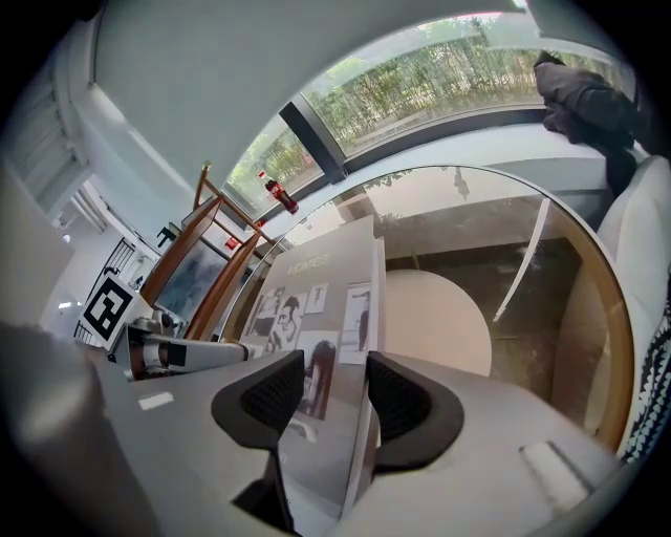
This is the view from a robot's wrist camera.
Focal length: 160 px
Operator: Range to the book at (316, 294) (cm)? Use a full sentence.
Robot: Measured from the camera, the book at (316, 294) is 13.5 centimetres away.
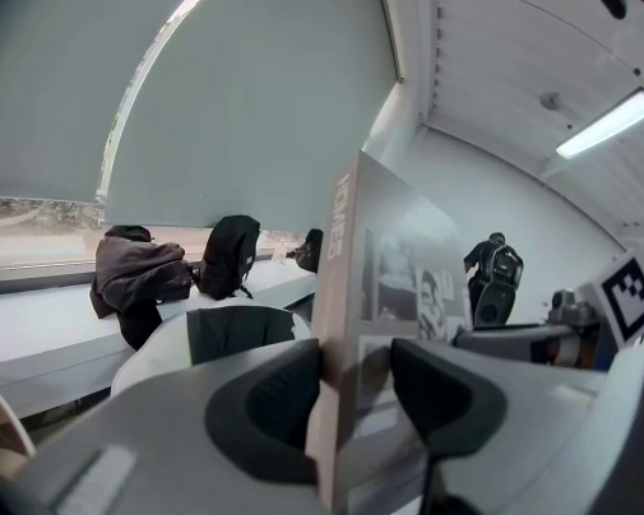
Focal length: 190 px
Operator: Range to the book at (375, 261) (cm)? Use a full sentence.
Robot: Measured from the camera, the book at (375, 261) is 11.0 centimetres away.
